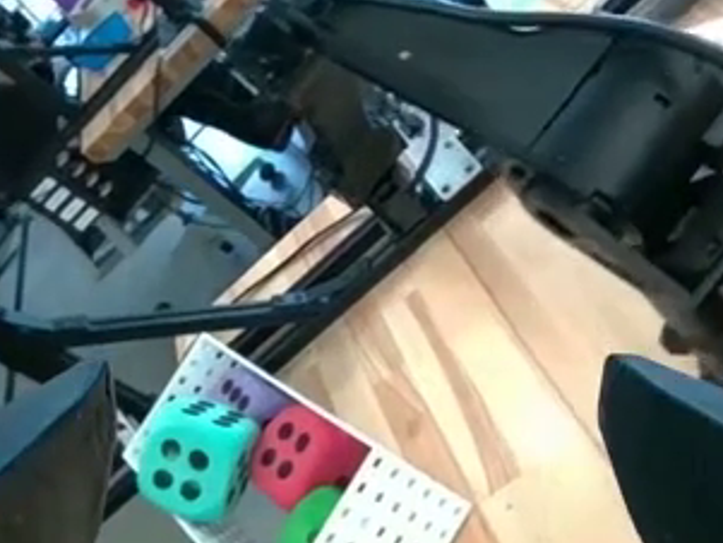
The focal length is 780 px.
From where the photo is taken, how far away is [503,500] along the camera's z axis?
59.6 centimetres

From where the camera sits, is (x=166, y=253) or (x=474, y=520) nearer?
(x=474, y=520)

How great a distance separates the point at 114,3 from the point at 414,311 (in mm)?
1685

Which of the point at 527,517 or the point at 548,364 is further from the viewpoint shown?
the point at 548,364

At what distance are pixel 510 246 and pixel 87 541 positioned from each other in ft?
2.171

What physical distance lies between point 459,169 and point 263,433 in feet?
1.078

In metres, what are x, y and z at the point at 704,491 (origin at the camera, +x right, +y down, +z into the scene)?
(0.037, 0.024, 0.087)

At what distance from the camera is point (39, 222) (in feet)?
6.136

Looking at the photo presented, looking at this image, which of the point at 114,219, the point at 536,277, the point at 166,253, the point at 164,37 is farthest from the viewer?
the point at 166,253

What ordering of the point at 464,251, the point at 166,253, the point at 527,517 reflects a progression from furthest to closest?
the point at 166,253
the point at 464,251
the point at 527,517

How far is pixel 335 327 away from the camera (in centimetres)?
82.8

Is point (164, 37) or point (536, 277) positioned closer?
point (536, 277)

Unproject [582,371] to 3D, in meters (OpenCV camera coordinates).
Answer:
(0.168, 0.076, 0.613)

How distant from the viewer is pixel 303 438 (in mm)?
625

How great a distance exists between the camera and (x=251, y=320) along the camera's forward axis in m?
0.794

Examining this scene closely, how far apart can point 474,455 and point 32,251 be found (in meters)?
3.739

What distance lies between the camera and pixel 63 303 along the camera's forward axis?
129.23 inches

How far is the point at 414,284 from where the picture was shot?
786mm

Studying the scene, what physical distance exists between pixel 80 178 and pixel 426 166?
4.366 ft

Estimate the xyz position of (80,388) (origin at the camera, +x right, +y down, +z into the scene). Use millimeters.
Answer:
(-34, 14, 92)

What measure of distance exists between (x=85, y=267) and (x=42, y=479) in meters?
2.101

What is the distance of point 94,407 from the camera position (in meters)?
0.094

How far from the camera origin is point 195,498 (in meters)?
0.628
